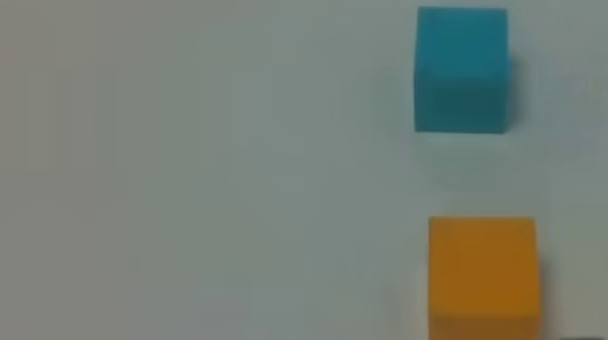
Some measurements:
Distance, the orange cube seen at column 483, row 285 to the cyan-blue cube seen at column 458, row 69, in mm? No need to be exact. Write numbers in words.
one hundred millimetres
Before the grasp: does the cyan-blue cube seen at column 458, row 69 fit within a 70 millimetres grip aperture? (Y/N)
Y
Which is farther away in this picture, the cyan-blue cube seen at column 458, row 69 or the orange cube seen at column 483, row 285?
the cyan-blue cube
